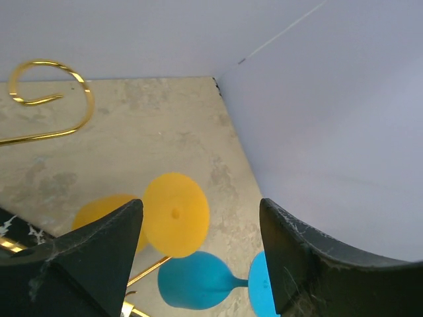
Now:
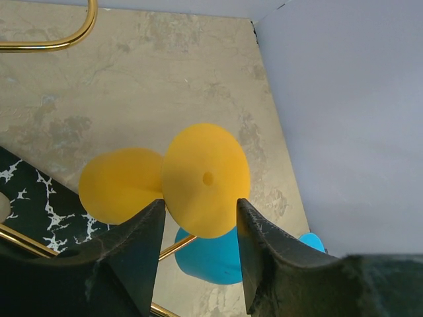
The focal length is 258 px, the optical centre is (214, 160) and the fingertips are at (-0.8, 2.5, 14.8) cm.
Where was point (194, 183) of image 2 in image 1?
[166, 215]
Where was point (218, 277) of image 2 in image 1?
[197, 301]
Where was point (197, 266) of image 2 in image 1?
[178, 294]
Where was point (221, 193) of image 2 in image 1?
[186, 224]
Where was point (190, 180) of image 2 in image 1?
[163, 213]
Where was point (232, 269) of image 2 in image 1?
[210, 291]
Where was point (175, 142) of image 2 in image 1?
[150, 187]
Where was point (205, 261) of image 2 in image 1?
[185, 288]
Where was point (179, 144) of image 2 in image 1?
[153, 188]
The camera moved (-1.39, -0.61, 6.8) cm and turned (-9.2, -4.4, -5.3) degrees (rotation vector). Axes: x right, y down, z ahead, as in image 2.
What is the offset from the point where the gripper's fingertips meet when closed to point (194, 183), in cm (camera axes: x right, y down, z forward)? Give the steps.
Same point in image 1: (166, 215)
Lens distortion: small
Without the rotation = (166, 215) rotated by (9.2, 4.4, 5.3) degrees = (184, 169)
Shift in y = 169 - 183 = -14 px
Pixels from centre = 169 - 160 = 9 px
Depth = (focal length * move down - pixels from centre * move ahead) / shift = (258 * (-0.61) - 9 * 6.8) / (-14) = (-157.38 - 61.2) / (-14) = -218.58 / (-14) = 15.6 cm
Right of the camera = (x - centre x) * depth / focal length = (194 - 214) * 15.6 / 258 = -1.2 cm
Down from the camera = (y - centre y) * depth / focal length = (183 - 160) * 15.6 / 258 = 1.4 cm
From the fingertips = (right, down, depth) - fingertips = (-1.2, 1.4, 15.6) - (-0.8, 2.5, 14.8) = (-0.4, -1.1, 0.8) cm
Is that point where the fingertips would close? maybe
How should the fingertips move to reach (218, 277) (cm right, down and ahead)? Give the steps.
Same point in image 1: (197, 301)
Lens distortion: small
Without the rotation = (197, 301) rotated by (9.2, 4.4, 5.3) degrees = (207, 250)
Shift in y = 250 - 277 = -27 px
Pixels from centre = 250 - 160 = 90 px
Depth = (focal length * move down - pixels from centre * move ahead) / shift = (258 * (-0.61) - 90 * 6.8) / (-27) = (-157.38 - 612) / (-27) = -769.38 / (-27) = 28.5 cm
Right of the camera = (x - centre x) * depth / focal length = (218 - 214) * 28.5 / 258 = 0.4 cm
Down from the camera = (y - centre y) * depth / focal length = (277 - 160) * 28.5 / 258 = 12.9 cm
From the fingertips = (right, down, depth) - fingertips = (0.4, 12.9, 28.5) - (-0.8, 2.5, 14.8) = (1.2, 10.4, 13.7) cm
Is that point where the fingertips would close? no
